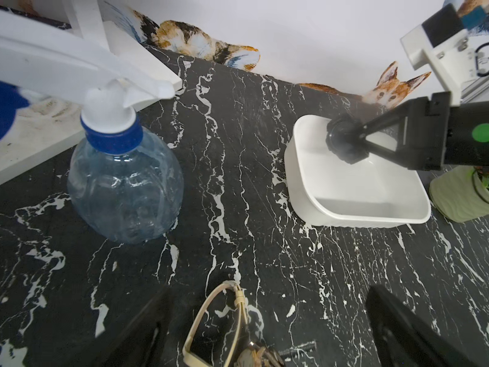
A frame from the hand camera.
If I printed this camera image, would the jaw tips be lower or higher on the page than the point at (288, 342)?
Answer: higher
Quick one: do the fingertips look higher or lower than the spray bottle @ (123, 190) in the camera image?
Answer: lower
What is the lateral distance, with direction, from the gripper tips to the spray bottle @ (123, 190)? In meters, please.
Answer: 0.104 meters left
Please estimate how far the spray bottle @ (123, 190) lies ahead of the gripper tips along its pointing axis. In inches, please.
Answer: 2.5 inches
